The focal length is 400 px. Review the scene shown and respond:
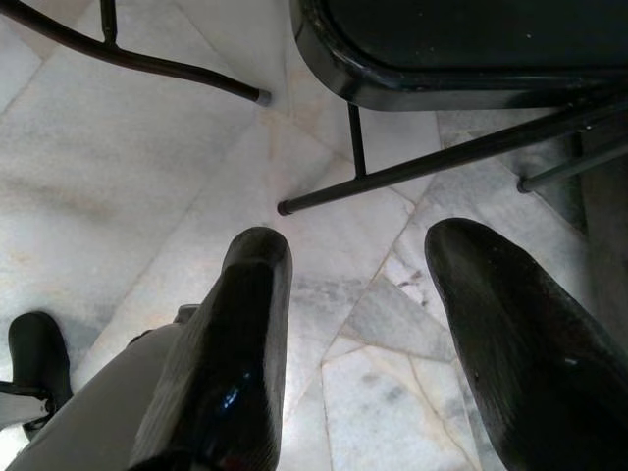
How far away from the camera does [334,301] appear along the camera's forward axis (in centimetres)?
66.0

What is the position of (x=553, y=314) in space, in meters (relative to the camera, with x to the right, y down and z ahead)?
(0.038, 0.013, 0.062)

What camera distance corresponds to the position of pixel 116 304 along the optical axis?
0.62 meters

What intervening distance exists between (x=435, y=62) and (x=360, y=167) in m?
0.26

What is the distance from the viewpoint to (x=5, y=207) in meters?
0.61

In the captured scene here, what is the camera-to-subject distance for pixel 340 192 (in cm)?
53.5

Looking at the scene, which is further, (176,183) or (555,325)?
(176,183)

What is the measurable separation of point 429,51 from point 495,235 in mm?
201

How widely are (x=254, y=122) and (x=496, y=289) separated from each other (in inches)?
24.94

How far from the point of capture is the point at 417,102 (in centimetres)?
26.1

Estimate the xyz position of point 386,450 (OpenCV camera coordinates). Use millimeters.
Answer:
(120, 365, 657)

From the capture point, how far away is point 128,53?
51.1 cm

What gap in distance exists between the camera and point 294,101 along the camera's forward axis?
2.192 ft

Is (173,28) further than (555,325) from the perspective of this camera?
Yes

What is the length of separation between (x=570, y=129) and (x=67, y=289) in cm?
68.3

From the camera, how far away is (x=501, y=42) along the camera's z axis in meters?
0.26

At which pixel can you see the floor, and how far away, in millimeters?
(129, 177), 631 millimeters

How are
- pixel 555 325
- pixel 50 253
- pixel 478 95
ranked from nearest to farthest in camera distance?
pixel 555 325
pixel 478 95
pixel 50 253
